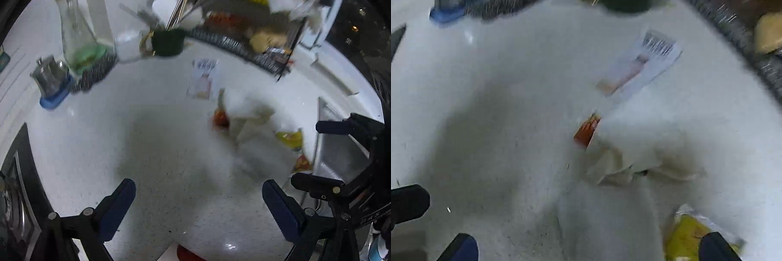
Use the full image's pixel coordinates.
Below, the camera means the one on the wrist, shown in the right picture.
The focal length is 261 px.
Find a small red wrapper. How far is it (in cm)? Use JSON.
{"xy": [584, 131], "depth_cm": 23.5}
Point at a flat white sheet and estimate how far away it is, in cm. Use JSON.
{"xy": [612, 234], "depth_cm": 19.7}
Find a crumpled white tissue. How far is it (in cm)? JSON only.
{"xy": [639, 144], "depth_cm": 22.5}
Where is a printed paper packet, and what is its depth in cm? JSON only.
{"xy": [640, 64], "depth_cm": 27.8}
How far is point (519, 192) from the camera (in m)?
0.22
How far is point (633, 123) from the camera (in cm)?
23.9
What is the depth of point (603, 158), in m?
0.21
